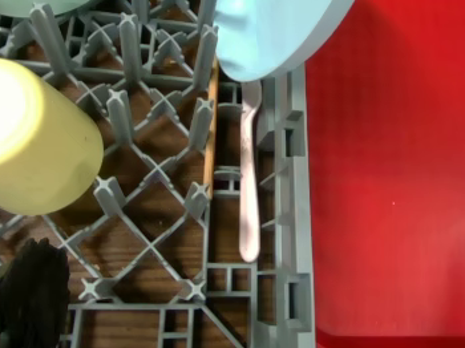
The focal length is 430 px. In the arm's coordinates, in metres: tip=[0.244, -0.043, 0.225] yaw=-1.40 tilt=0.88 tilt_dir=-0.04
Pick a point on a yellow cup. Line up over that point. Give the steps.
Yellow cup: at (4, 134)
Where the gripper would land: (199, 285)
Offset right in the image ≈ -0.102 m
Offset up in the image ≈ 0.061 m
Image right, in the arm's axes = (cos(yaw), sin(yaw)) = (cos(-1.40), sin(-1.40)) = (0.170, -0.985)
Image up, in the arm's axes = (-sin(yaw), cos(yaw)) = (0.985, 0.170)
Move = offset right × image right + offset up × image up = -0.102 × (0.170, -0.985) + 0.061 × (0.985, 0.170) = (0.043, 0.111) m
Goal = tip + move = (0.244, -0.043) + (0.043, 0.111) = (0.287, 0.068) m
Length of the move = √(0.043² + 0.111²) = 0.119 m
Already lined up (within 0.02 m)? 0.119 ≥ 0.02, so no
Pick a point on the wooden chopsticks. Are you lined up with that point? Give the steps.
Wooden chopsticks: at (210, 153)
Where the gripper would land: (199, 285)
Offset right in the image ≈ 0.000 m
Offset up in the image ≈ 0.089 m
Image right, in the arm's axes = (cos(yaw), sin(yaw)) = (cos(-1.40), sin(-1.40)) = (0.170, -0.985)
Image up, in the arm's axes = (-sin(yaw), cos(yaw)) = (0.985, 0.170)
Move = offset right × image right + offset up × image up = 0.000 × (0.170, -0.985) + 0.089 × (0.985, 0.170) = (0.088, 0.015) m
Goal = tip + move = (0.244, -0.043) + (0.088, 0.015) = (0.332, -0.028) m
Length of the move = √(0.088² + 0.015²) = 0.089 m
Lined up (within 0.02 m)? 0.089 ≥ 0.02, so no
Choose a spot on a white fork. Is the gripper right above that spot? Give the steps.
White fork: at (249, 187)
Where the gripper would land: (199, 285)
Offset right in the image ≈ 0.030 m
Offset up in the image ≈ 0.067 m
Image right, in the arm's axes = (cos(yaw), sin(yaw)) = (cos(-1.40), sin(-1.40)) = (0.170, -0.985)
Image up, in the arm's axes = (-sin(yaw), cos(yaw)) = (0.985, 0.170)
Move = offset right × image right + offset up × image up = 0.030 × (0.170, -0.985) + 0.067 × (0.985, 0.170) = (0.071, -0.018) m
Goal = tip + move = (0.244, -0.043) + (0.071, -0.018) = (0.315, -0.061) m
Length of the move = √(0.071² + (-0.018)²) = 0.073 m
Lined up (within 0.02 m)? 0.073 ≥ 0.02, so no
